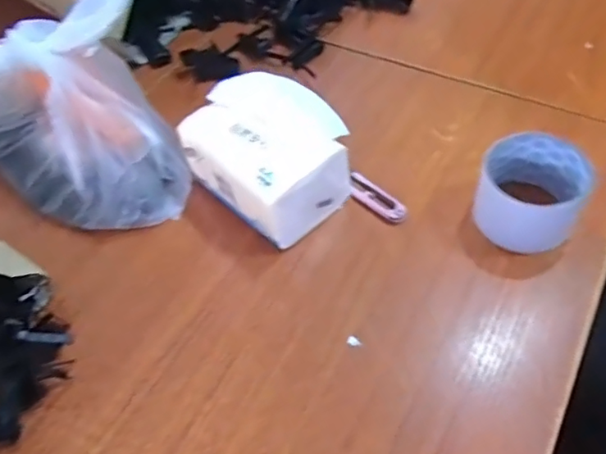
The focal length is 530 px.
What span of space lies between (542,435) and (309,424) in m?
0.162

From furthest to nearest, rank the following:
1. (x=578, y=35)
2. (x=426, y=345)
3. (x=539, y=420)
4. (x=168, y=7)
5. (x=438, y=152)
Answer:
(x=168, y=7) > (x=578, y=35) > (x=438, y=152) > (x=426, y=345) > (x=539, y=420)

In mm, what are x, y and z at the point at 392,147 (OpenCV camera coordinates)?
(90, -80, 532)

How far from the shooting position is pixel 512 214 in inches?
16.67

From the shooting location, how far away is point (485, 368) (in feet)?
1.289

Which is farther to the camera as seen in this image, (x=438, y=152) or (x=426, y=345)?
(x=438, y=152)

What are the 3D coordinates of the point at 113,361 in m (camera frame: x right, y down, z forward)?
(-0.147, 0.105, 0.424)

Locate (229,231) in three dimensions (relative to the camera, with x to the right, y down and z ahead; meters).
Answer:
(-0.066, 0.004, 0.483)

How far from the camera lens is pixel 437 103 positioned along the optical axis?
22.06 inches

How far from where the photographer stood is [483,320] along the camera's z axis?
0.416 m

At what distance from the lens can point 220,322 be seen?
43.5 cm

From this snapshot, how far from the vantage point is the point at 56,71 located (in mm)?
441

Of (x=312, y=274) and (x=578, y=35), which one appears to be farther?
(x=578, y=35)

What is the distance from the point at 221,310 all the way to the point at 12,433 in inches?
6.60

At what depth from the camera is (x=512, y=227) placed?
430mm

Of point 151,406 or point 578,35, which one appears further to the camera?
point 578,35

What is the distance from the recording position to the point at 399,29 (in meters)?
0.650

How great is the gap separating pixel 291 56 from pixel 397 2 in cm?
15.7

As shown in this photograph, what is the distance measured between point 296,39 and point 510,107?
10.06 inches

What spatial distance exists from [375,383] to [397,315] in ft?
0.193

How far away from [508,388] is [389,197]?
189 millimetres

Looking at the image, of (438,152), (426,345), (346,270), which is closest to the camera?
(426,345)

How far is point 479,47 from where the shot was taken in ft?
2.052
